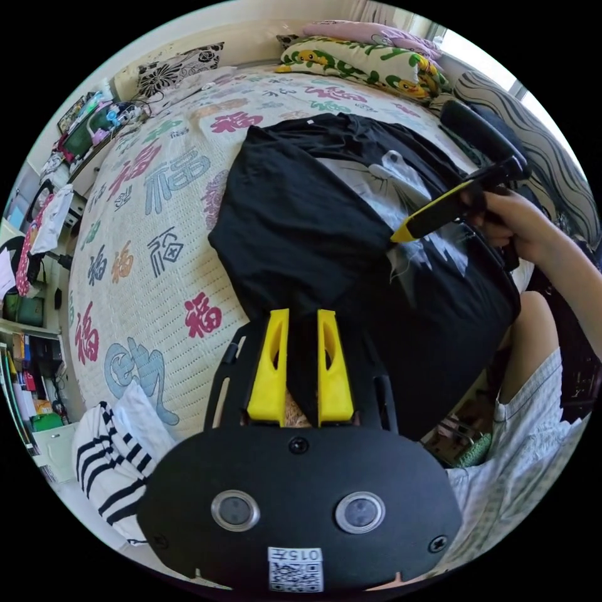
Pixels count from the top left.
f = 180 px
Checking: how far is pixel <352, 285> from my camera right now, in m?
0.228 metres.
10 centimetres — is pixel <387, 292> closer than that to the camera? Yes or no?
No.
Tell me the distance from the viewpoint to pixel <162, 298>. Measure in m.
0.212 metres.
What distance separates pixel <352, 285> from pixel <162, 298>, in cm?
27.5 centimetres.
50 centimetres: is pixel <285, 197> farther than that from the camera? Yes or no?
No.
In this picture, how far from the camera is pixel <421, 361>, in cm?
21.7 centimetres.
